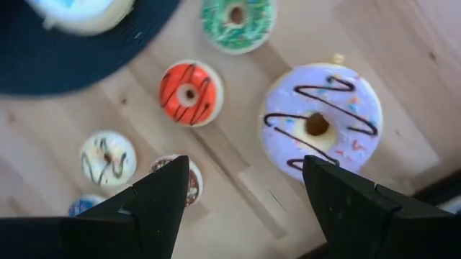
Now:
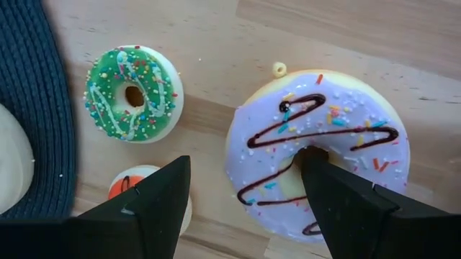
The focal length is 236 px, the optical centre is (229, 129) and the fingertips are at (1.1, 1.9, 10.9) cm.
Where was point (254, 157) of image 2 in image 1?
[293, 98]
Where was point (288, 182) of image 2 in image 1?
[300, 126]
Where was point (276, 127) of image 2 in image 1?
[318, 88]
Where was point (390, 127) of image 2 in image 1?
[376, 128]
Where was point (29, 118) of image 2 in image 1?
out of view
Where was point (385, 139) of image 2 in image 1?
[368, 132]
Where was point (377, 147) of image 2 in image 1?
[361, 135]
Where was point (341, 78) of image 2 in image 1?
[369, 85]
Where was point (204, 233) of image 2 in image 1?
[210, 138]
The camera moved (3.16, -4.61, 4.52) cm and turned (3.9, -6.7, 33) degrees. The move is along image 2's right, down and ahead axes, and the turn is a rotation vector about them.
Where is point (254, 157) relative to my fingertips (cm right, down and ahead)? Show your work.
Match in image 1: (293, 98)
Lens distortion: small
Without the rotation = (293, 98) rotated by (-3.9, 6.7, -33) degrees = (297, 74)
Parallax in y = 74 - 157 = -83 px
Pixels from centre = 74 - 129 = -55 px
Depth = (focal length * move down - pixels from centre * move ahead) / parallax = (236 * (-4.61) - (-55) * 4.52) / (-83) = (-1087.96 - (-248.6)) / (-83) = -839.36 / (-83) = 10.1 cm
Right of the camera = (x - centre x) * depth / focal length = (254 - 229) * 10.1 / 236 = 1.1 cm
Down from the camera = (y - centre y) * depth / focal length = (157 - 129) * 10.1 / 236 = 1.2 cm
Offset = (right, down, depth) - fingertips = (1.1, 1.2, 10.1) - (1.1, 1.9, 10.9) = (0.0, -0.7, -0.8) cm
Would the fingertips close on that exact spot? yes
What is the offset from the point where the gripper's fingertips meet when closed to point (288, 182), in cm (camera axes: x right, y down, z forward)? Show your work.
Match in image 1: (300, 126)
Lens distortion: small
Without the rotation = (300, 126) rotated by (-3.9, 6.7, -33) degrees = (320, 94)
Parallax in y = 94 - 182 = -88 px
Pixels from centre = 94 - 129 = -35 px
Depth = (focal length * move down - pixels from centre * move ahead) / parallax = (236 * (-4.61) - (-35) * 4.52) / (-88) = (-1087.96 - (-158.2)) / (-88) = -929.76 / (-88) = 10.6 cm
Right of the camera = (x - centre x) * depth / focal length = (288 - 229) * 10.6 / 236 = 2.6 cm
Down from the camera = (y - centre y) * depth / focal length = (182 - 129) * 10.6 / 236 = 2.4 cm
Offset = (right, down, depth) - fingertips = (2.6, 2.4, 10.6) - (1.1, 1.9, 10.9) = (1.5, 0.5, -0.3) cm
Would the fingertips close on that exact spot? yes
